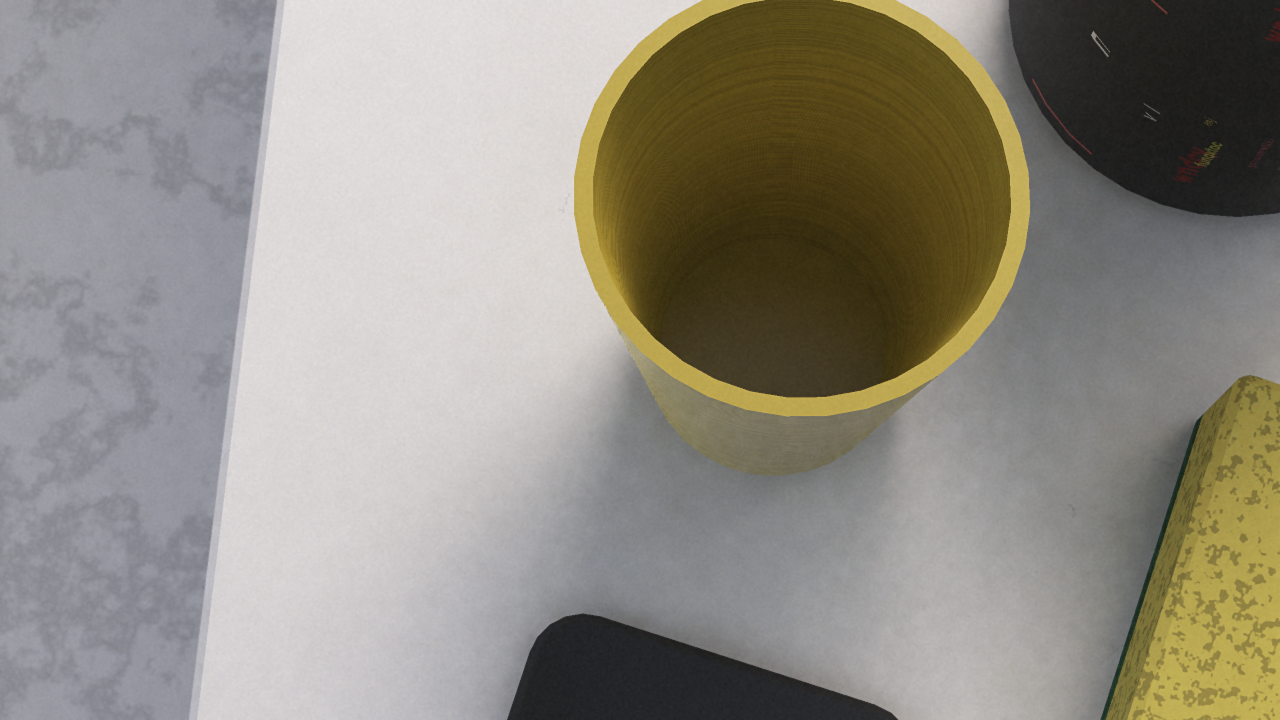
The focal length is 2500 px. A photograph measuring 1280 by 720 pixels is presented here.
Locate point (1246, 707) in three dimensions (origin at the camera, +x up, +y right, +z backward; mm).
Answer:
(-62, 108, -446)

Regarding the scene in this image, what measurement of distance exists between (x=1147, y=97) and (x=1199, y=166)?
0.082ft

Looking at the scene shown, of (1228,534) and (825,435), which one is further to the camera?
(1228,534)

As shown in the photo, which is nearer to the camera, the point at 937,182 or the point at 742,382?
the point at 937,182

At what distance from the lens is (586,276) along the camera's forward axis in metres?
0.504

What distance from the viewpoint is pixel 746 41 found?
0.416 meters

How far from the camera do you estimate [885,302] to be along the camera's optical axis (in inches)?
19.32

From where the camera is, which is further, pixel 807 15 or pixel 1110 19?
pixel 1110 19

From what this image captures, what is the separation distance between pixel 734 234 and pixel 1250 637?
0.127m

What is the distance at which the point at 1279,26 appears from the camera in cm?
40.4

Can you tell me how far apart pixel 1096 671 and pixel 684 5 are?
15.9 centimetres

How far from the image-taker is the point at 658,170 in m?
0.441

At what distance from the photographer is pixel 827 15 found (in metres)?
0.409

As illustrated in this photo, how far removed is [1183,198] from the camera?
0.493 m

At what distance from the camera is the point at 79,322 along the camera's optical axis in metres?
1.285

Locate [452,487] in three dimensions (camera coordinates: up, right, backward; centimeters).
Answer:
(-2.5, -3.7, -49.4)

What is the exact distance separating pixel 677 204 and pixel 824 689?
0.097 meters
